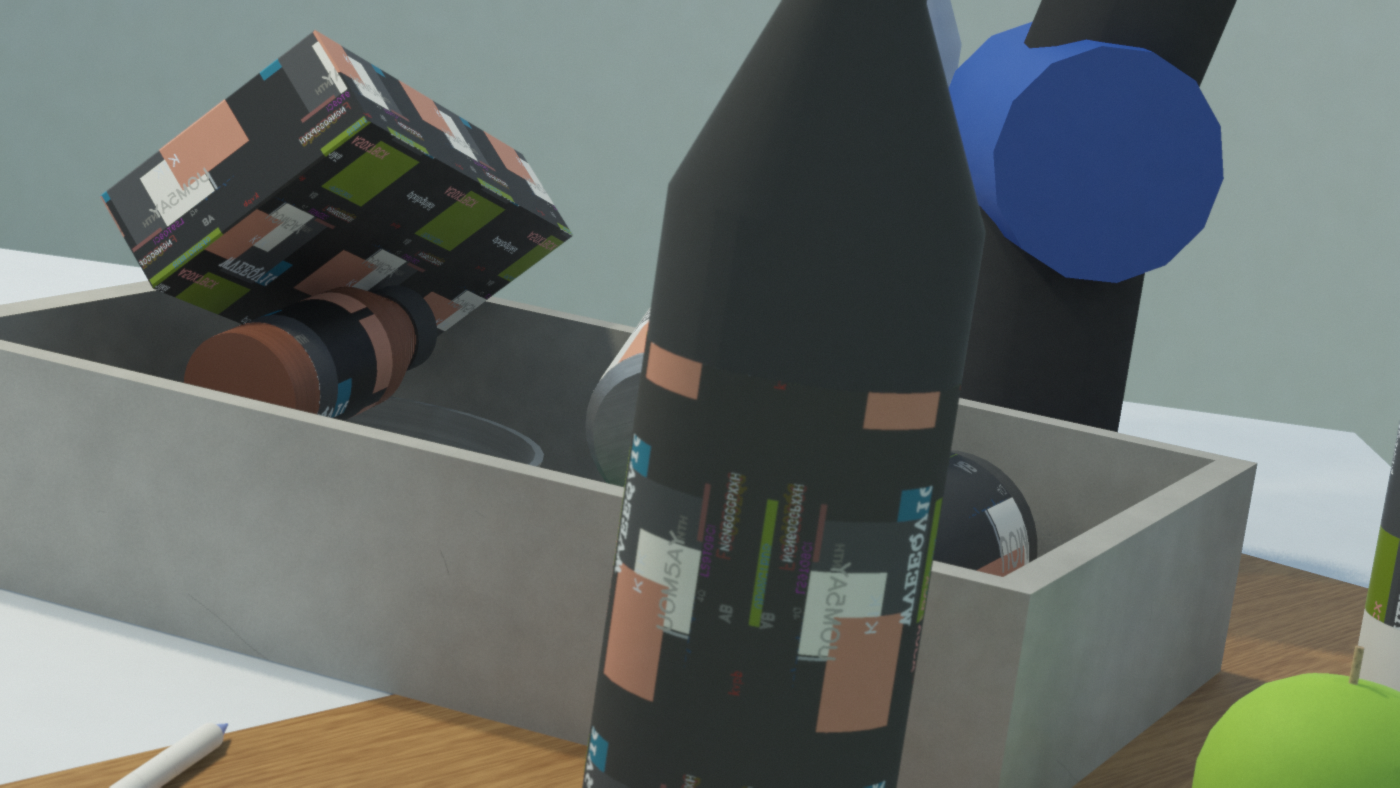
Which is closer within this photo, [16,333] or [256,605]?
[256,605]

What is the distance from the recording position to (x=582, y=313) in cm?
438.3

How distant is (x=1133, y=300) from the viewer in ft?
4.19

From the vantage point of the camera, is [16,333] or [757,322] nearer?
[757,322]

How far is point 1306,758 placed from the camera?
0.88 metres

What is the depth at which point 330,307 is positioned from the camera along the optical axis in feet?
3.67

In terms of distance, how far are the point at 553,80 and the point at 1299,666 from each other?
3.27 meters

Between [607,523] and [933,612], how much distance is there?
0.10 metres

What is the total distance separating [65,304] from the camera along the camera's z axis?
113.0 cm

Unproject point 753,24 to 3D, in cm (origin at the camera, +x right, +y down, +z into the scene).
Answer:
(6.6, -45.8, 416.8)

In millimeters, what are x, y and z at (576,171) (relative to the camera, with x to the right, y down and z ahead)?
(-161, -290, 4378)

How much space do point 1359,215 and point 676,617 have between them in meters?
2.94

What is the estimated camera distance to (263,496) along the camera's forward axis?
1013mm

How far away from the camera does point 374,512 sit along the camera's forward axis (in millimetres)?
999

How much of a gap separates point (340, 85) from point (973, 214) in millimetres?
343

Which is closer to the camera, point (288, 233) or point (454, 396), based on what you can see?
point (288, 233)

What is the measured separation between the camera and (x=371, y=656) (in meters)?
1.00
